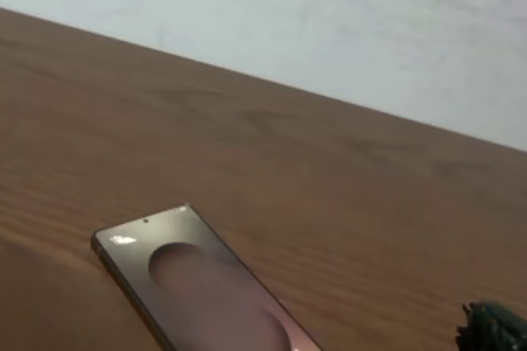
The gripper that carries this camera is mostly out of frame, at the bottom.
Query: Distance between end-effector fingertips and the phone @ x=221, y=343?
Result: 20.4 centimetres.
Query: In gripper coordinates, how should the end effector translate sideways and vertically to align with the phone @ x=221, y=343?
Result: 1.2 centimetres to the right / 14.8 centimetres down.
